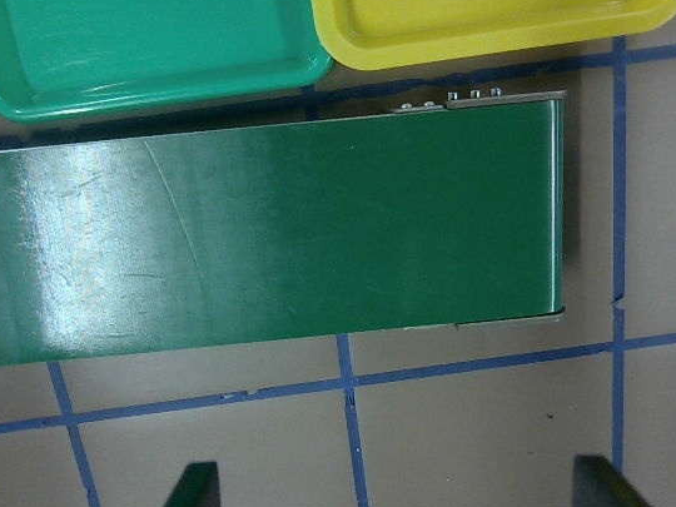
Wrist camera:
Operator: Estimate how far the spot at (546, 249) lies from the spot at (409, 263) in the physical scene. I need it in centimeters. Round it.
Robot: I'd say 10 centimetres.
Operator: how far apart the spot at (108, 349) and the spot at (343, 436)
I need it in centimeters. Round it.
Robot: I get 22 centimetres.
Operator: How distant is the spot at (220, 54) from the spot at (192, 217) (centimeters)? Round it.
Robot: It comes to 13 centimetres.
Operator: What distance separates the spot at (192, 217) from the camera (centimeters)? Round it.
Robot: The spot at (192, 217) sits about 40 centimetres away.
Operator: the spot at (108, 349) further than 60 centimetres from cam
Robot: No.
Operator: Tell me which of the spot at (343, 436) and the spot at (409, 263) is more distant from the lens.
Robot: I'd go with the spot at (343, 436).
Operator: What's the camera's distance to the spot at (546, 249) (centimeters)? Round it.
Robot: About 40 centimetres.
